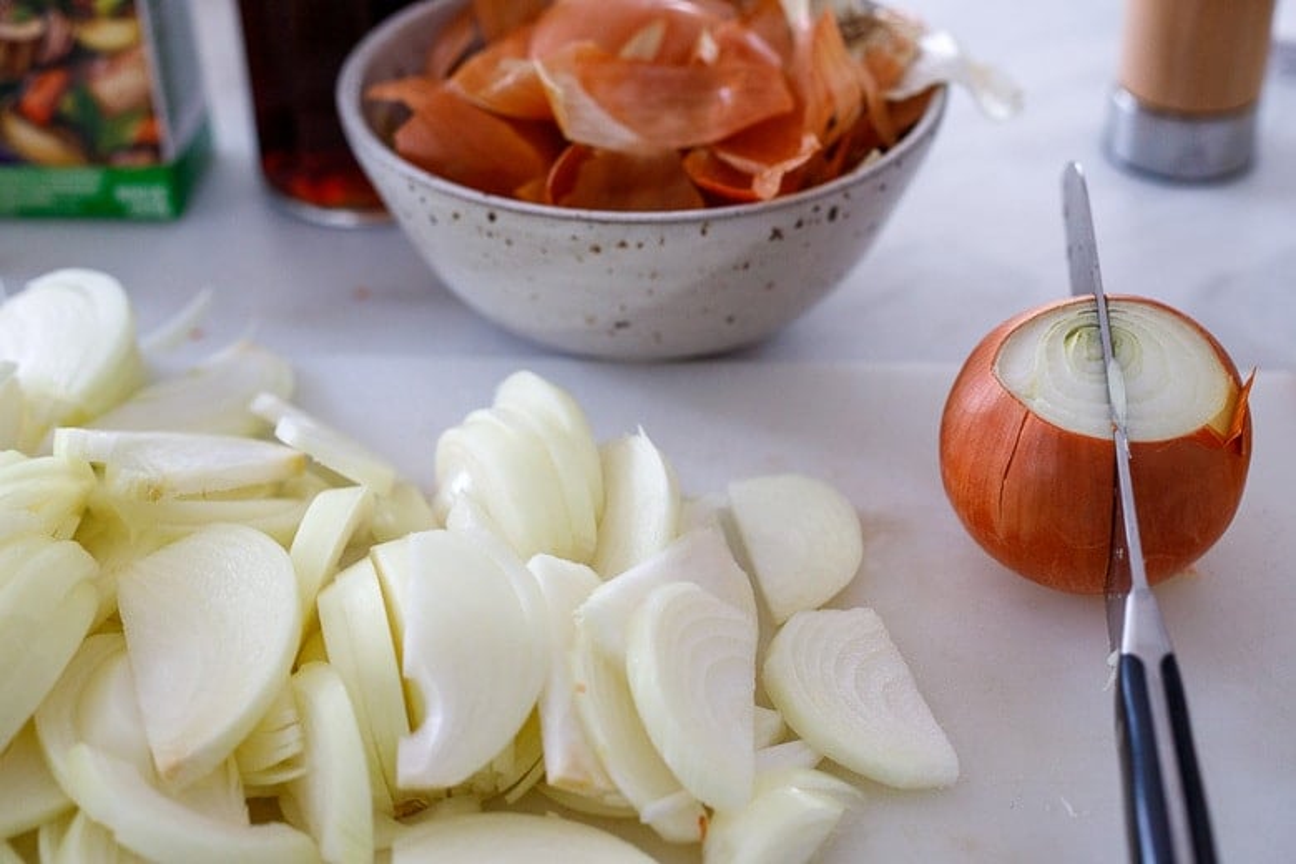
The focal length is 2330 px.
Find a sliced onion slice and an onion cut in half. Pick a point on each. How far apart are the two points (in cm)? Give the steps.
Sliced onion slice: at (208, 642), depth: about 57.0 cm
Onion cut in half: at (1070, 452), depth: about 58.1 cm
Difference across the image: about 21.8 cm
Depth difference = 58.1 - 57.0 = 1.1 cm
Total distance = sqrt(difference across the image^2 + depth difference^2) = sqrt(21.8^2 + 1.1^2) = 21.8 cm
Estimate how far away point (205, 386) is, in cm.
69.1
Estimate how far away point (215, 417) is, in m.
0.677
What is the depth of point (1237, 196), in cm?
83.9
